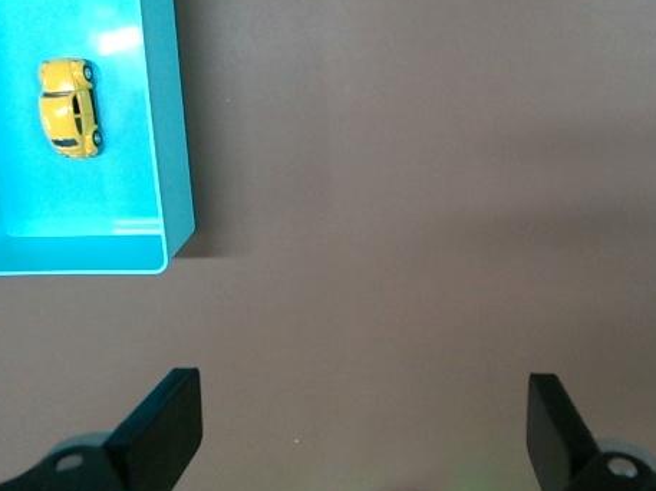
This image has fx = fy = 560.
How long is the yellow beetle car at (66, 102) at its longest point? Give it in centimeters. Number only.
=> 10.1
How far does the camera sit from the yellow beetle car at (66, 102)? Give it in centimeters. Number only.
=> 56.8
